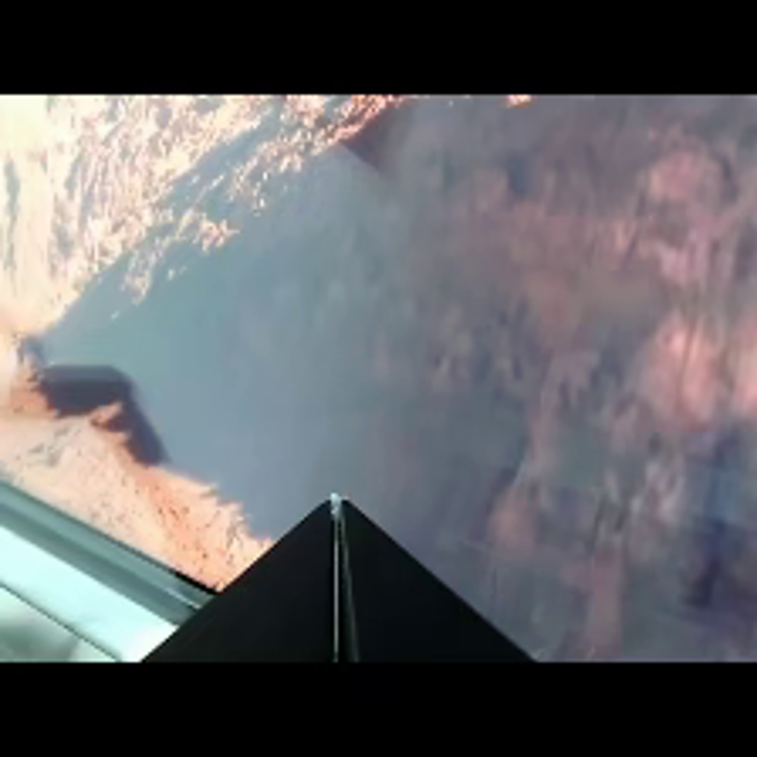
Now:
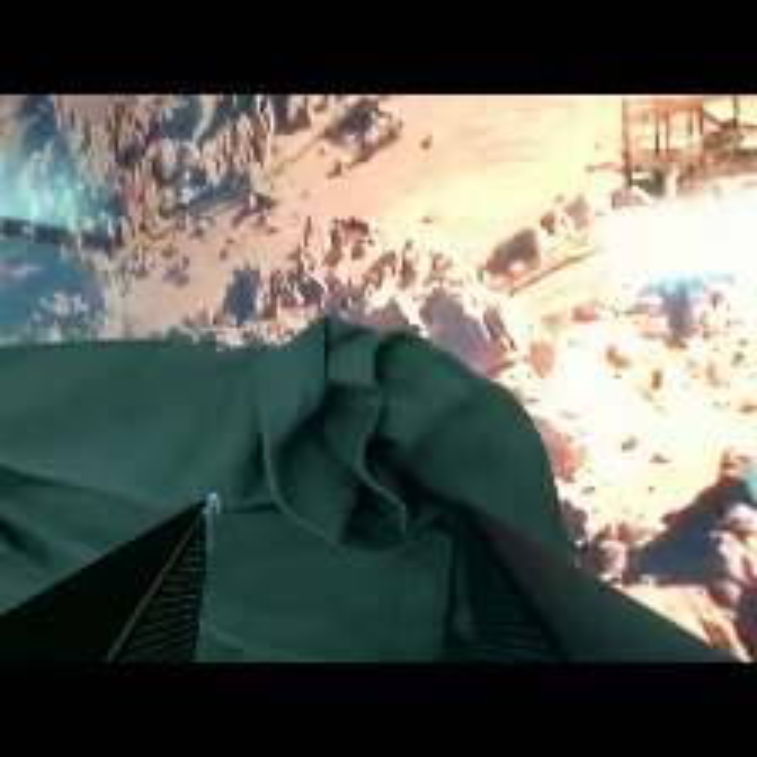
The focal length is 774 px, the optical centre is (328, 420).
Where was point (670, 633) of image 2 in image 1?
on the gripper
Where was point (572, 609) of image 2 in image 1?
on the gripper
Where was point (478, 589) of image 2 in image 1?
on the gripper
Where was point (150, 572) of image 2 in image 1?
on the gripper
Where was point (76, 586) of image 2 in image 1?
on the gripper
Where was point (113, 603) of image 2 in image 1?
on the gripper
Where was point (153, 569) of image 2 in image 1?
on the gripper
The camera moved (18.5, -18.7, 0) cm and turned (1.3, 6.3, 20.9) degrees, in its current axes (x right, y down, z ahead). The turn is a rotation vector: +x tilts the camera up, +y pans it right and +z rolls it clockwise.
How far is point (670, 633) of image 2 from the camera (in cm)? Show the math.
Same point in image 1: it moves with the camera, so can't triangulate
Depth by eye ≈ 12.8 cm
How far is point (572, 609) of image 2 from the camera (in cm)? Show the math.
Same point in image 1: it moves with the camera, so can't triangulate
Depth by eye ≈ 13.6 cm
